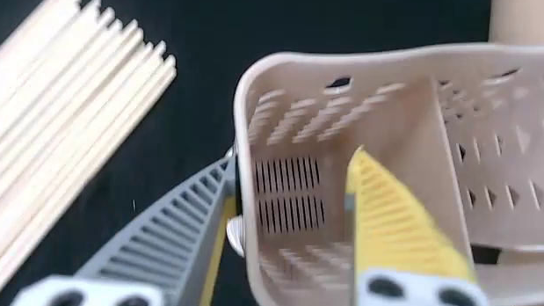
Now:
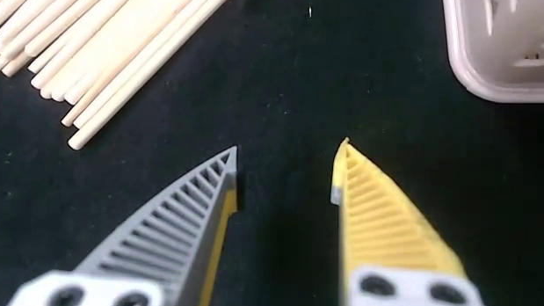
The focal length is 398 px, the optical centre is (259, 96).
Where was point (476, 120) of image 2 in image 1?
[240, 271]
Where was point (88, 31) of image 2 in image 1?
out of view
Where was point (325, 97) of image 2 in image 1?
hidden
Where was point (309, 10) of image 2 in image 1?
[134, 202]
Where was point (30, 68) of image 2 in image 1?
out of view
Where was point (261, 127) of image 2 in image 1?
hidden
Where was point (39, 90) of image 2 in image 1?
out of view
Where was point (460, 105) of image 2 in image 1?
[231, 262]
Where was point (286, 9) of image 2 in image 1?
[117, 203]
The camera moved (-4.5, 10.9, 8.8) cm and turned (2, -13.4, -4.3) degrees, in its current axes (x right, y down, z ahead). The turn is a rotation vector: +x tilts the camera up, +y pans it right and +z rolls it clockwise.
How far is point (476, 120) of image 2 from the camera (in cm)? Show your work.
Match in image 1: (240, 271)
Lens distortion: small
Corrected for the turn = (240, 271) rotated by (-2, 13.4, 4.3) degrees = (320, 292)
Shift in y = 292 − 120 = 172 px
Pixels from centre = 292 − 96 = 196 px
Depth = (focal length × move down − pixels from centre × move ahead) ÷ shift = (398 × 10.9 − 196 × 8.8) ÷ 172 = (4338.2 − 1724.8) ÷ 172 = 2613.4 ÷ 172 = 15.2 cm
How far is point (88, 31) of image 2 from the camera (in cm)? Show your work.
Match in image 1: out of view, so can't triangulate
Depth ≈ 17.5 cm
